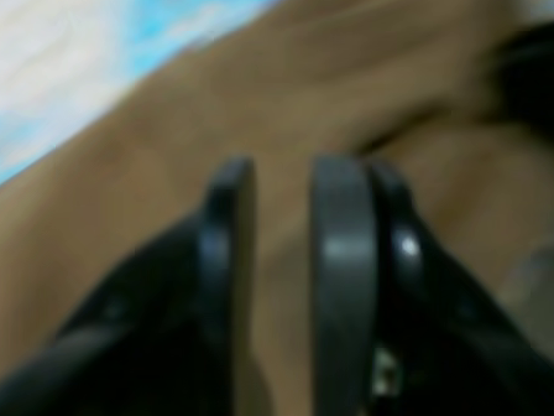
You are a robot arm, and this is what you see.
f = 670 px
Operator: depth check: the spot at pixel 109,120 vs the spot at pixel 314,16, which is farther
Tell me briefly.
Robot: The spot at pixel 314,16, by depth.
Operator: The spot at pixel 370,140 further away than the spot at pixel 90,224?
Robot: yep
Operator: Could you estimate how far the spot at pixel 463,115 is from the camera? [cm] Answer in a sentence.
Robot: Its depth is about 31.1 centimeters.
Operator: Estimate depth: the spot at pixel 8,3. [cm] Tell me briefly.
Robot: 26.7 centimeters, roughly.
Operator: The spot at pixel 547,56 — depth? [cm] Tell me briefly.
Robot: 29.1 centimeters, roughly.
